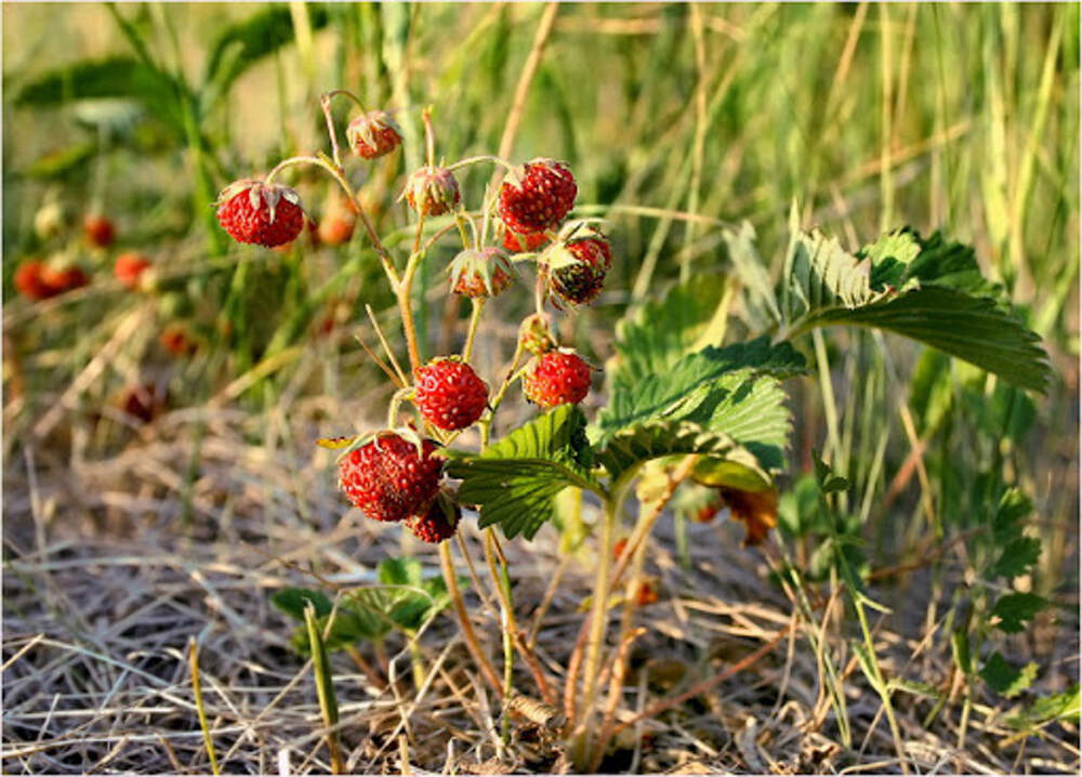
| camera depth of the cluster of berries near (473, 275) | 0.270m. |
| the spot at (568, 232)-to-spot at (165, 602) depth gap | 0.100m. |
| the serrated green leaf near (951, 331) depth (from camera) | 0.303m. |
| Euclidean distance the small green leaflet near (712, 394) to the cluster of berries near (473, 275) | 0.044m. |
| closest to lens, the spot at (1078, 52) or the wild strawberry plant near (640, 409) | The wild strawberry plant near (640, 409). |
